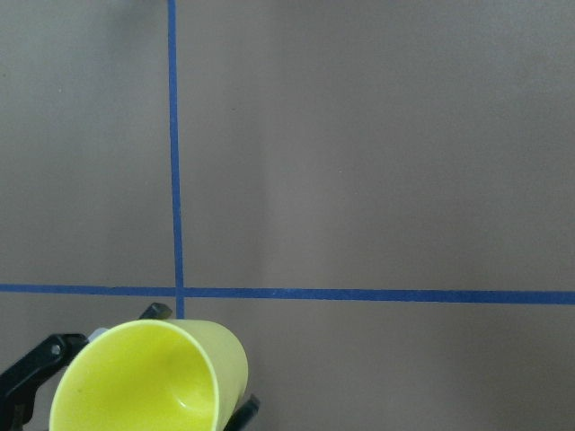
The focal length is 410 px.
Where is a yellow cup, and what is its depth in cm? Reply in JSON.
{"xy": [150, 374], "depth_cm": 23.7}
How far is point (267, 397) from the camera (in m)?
0.401
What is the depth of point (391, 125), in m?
0.368
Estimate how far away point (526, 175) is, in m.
0.329
